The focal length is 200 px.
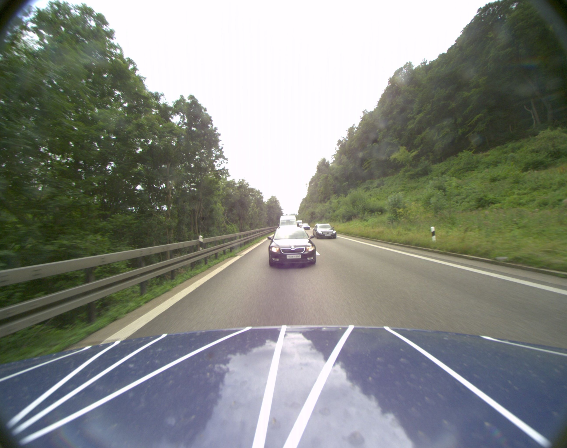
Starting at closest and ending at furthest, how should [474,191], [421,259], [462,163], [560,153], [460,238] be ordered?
[421,259] → [460,238] → [474,191] → [560,153] → [462,163]

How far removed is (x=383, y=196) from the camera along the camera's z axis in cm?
5686

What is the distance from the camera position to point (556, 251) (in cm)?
560

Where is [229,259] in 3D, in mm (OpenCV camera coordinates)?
(-2923, 1754, 10470)

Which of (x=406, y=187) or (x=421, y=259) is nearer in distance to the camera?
(x=421, y=259)

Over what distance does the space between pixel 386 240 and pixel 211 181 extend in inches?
658

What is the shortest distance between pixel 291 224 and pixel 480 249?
56.1 feet

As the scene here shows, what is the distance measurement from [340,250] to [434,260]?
464 cm

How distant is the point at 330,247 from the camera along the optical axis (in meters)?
13.0

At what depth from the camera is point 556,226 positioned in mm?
8194

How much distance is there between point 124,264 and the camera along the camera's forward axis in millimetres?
4290

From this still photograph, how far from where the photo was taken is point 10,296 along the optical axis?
98.9 inches

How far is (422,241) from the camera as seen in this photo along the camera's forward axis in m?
10.3

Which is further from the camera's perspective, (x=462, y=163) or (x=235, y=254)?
(x=462, y=163)

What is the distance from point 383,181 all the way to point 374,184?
7053 mm

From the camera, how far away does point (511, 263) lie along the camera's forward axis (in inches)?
236

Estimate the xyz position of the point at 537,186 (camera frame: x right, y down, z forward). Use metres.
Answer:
(25.98, -4.07, 20.46)

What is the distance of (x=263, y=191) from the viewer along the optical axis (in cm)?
6228

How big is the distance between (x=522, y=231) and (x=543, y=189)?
63.6 feet

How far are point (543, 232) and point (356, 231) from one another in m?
13.0

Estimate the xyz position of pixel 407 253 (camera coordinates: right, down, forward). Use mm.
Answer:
(6023, 1324, 9728)

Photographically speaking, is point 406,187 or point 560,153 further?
point 406,187

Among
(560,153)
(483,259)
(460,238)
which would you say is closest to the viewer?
(483,259)
